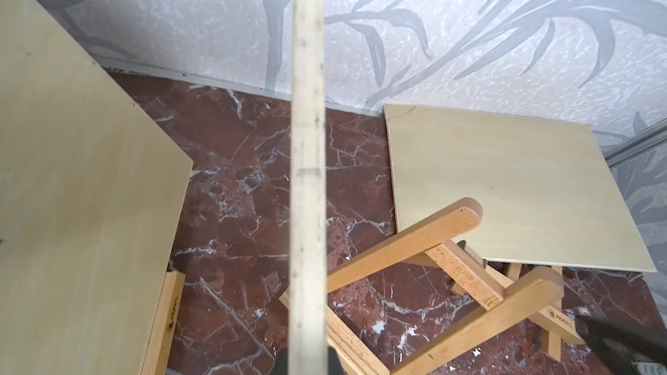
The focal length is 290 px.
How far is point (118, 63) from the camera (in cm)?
50.2
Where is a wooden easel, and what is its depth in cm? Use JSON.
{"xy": [513, 299], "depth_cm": 21.5}
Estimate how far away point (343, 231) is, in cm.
46.3
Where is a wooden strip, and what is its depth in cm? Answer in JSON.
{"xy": [539, 288], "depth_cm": 20.6}
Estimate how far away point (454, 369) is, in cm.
41.4
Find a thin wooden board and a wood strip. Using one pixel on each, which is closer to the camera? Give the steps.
Thin wooden board: at (527, 166), depth ≈ 55.3 cm
Wood strip: at (457, 219), depth ≈ 22.4 cm
Depths: 22.4 < 55.3
Answer: wood strip
